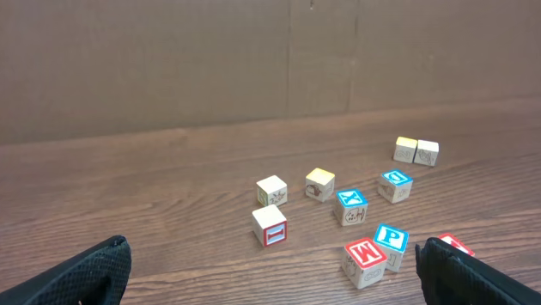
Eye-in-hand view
Operator: The spot at 142,251 is how far from the camera?
Robot: ~8.8cm
Operator: checking depth order, the spot at 291,54 or the spot at 59,283 nearer the camera?
Robot: the spot at 59,283
Operator: In this picture, how far from the camera is the spot at 133,91?
Robot: ~56.2cm
Operator: Please report the distance between the lens and the spot at 403,204.
Robot: ~37.0cm
Operator: How far back from the lens is the spot at 134,67?
Robot: ~54.2cm
Operator: Compute the norm of the vector from the spot at 134,67 to the spot at 133,91.
Robot: ~4.8cm
